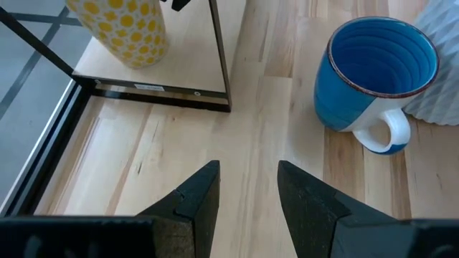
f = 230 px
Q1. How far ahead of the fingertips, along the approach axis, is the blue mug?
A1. roughly 154 mm

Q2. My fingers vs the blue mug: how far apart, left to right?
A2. right 143 mm

